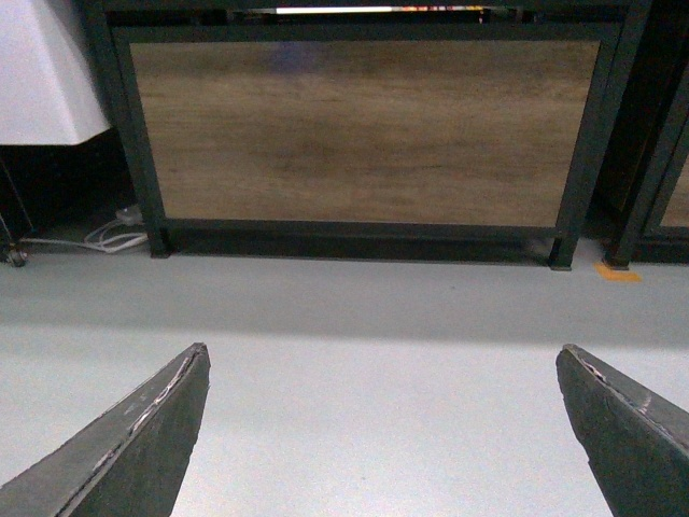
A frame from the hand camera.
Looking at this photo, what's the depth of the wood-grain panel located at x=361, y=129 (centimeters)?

94.8 cm.

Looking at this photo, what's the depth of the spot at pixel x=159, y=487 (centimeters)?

7.9 cm.

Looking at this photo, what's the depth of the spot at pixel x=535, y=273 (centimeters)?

103.9 cm.

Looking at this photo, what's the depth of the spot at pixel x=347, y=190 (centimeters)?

102.7 cm.

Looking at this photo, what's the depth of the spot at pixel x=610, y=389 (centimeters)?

8.2 cm.

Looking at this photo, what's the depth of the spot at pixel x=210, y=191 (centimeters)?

106.7 cm.

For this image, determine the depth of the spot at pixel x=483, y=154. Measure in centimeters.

95.1 cm.

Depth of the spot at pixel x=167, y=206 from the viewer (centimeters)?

110.4 cm.

